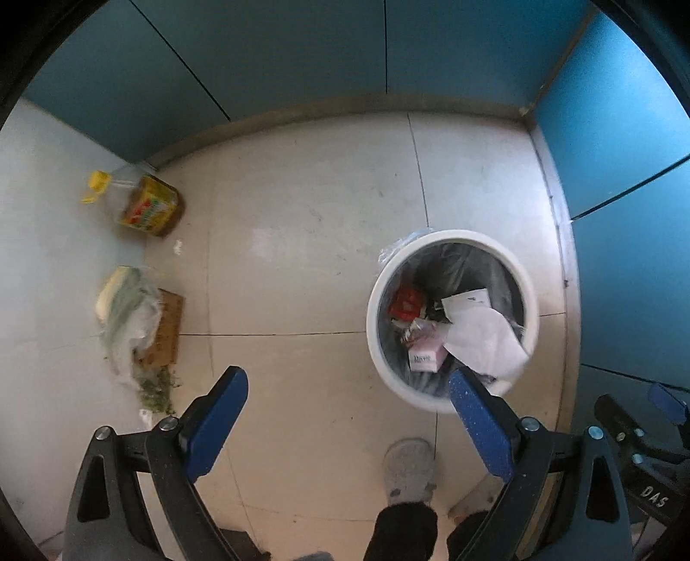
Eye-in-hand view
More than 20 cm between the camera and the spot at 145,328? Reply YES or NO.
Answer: YES
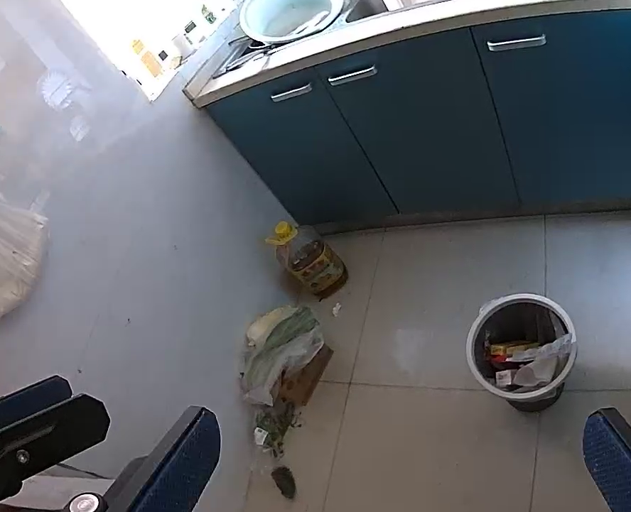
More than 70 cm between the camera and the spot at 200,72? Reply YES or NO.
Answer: YES
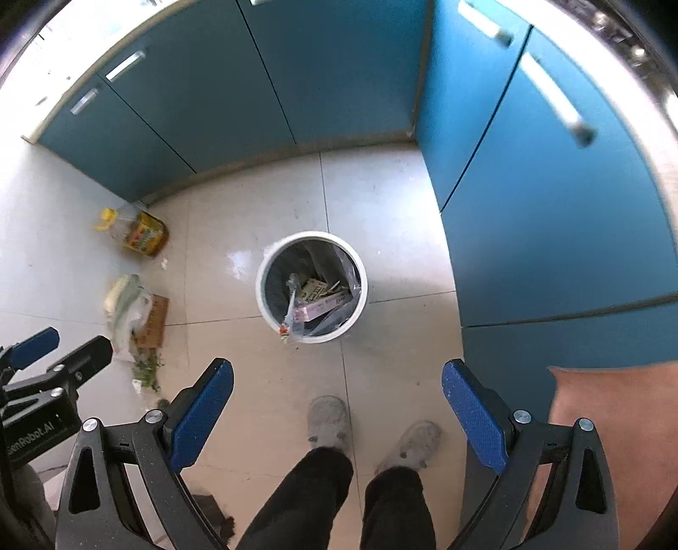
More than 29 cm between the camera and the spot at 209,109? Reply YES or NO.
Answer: YES
